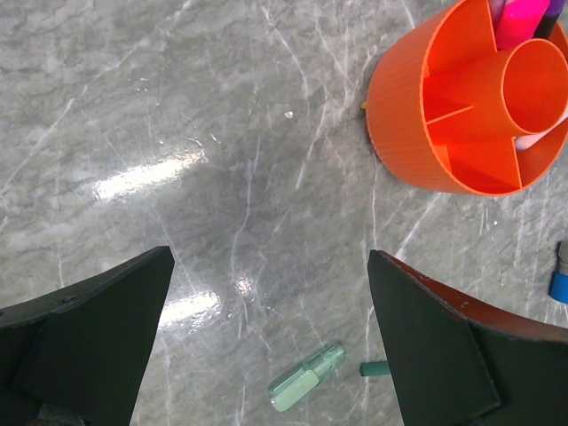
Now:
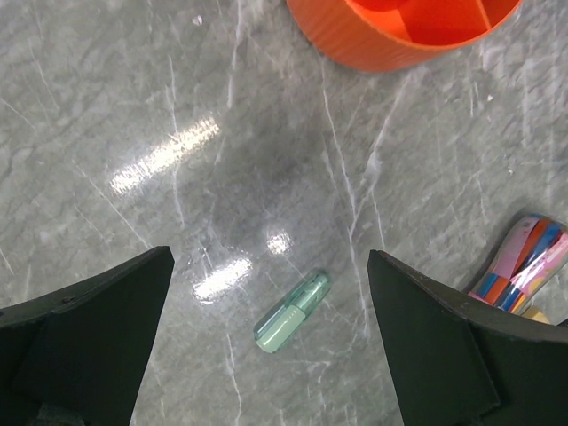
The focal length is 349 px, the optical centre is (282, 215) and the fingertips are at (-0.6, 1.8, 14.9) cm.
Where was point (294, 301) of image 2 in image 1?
[312, 366]
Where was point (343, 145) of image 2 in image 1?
[379, 237]
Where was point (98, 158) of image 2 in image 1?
[176, 207]
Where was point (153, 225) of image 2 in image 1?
[205, 275]
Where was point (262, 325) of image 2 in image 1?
[278, 384]
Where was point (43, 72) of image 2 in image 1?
[151, 126]
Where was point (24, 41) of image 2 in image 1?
[144, 98]
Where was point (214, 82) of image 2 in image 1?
[289, 166]
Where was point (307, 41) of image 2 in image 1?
[371, 149]
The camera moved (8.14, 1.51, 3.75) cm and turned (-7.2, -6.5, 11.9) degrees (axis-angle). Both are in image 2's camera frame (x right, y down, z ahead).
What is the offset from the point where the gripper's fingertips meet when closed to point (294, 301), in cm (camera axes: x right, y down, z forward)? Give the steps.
In image 1: (312, 366)
Lens distortion: small
With the camera's turn undone = (312, 366) rotated by (7.2, 6.5, -11.9) degrees = (376, 306)
Shift in x = 376 − 294 = 82 px
Pixels from centre = 376 − 282 = 94 px
Depth = (focal length × move right − pixels from centre × move ahead) ÷ shift = (349 × 8.14 − 94 × 3.75) ÷ 82 = (2840.86 − 352.5) ÷ 82 = 2488.36 ÷ 82 = 30.3 cm
Right of the camera = (x − centre x) × depth ÷ focal length = (294 − 282) × 30.3 ÷ 349 = 1.0 cm
Down from the camera = (y − centre y) × depth ÷ focal length = (301 − 215) × 30.3 ÷ 349 = 7.5 cm
From the fingertips = (right, down, depth) − fingertips = (1.0, 7.5, 30.3) − (-0.6, 1.8, 14.9) = (1.6, 5.7, 15.4) cm
Is that point where the fingertips would close? no
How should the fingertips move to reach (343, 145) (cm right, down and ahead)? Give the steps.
In image 1: (379, 237)
Lens distortion: small
With the camera's turn undone = (379, 237) rotated by (7.2, 6.5, -11.9) degrees = (421, 168)
Shift in x = 421 − 343 = 78 px
Pixels from centre = 421 − 282 = 139 px
Depth = (focal length × move right − pixels from centre × move ahead) ÷ shift = (349 × 8.14 − 139 × 3.75) ÷ 78 = (2840.86 − 521.25) ÷ 78 = 2319.61 ÷ 78 = 29.7 cm
Right of the camera = (x − centre x) × depth ÷ focal length = (343 − 282) × 29.7 ÷ 349 = 5.2 cm
Down from the camera = (y − centre y) × depth ÷ focal length = (145 − 215) × 29.7 ÷ 349 = -6.0 cm
From the fingertips = (right, down, depth) − fingertips = (5.2, -6.0, 29.7) − (-0.6, 1.8, 14.9) = (5.8, -7.8, 14.8) cm
Is that point where the fingertips would close? no
